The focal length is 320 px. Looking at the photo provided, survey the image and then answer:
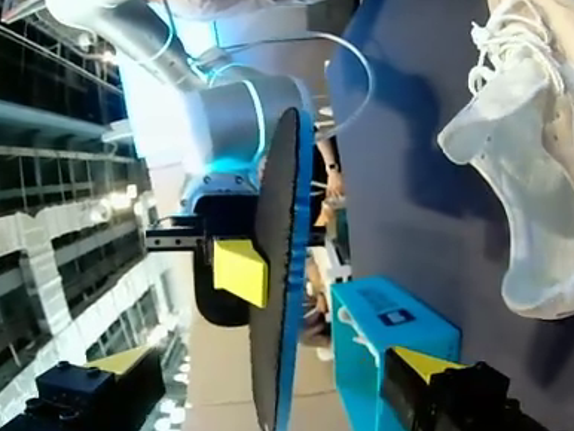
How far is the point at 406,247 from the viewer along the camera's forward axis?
59.6 centimetres

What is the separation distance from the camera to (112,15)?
1.142 ft

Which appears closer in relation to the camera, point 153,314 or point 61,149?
point 61,149

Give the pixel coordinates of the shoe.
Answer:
[552, 165]

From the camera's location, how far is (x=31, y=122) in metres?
3.791

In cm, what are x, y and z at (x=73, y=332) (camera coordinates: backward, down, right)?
(-392.1, 182.7, -339.3)

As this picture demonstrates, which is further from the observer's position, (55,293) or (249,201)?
(55,293)

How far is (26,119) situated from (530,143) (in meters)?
5.738

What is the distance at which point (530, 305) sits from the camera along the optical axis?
0.477 ft

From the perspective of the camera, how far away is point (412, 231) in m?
0.563

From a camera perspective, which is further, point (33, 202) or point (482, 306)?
point (33, 202)

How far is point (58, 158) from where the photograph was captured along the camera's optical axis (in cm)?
479.8

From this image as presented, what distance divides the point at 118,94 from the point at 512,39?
8.055 metres

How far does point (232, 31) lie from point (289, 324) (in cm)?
222.1

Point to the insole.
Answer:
(274, 315)

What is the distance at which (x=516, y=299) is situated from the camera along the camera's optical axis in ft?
0.519

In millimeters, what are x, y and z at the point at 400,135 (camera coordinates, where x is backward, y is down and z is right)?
(-558, -152, 216)

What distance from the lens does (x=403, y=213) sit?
597 mm

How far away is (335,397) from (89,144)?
6588 millimetres
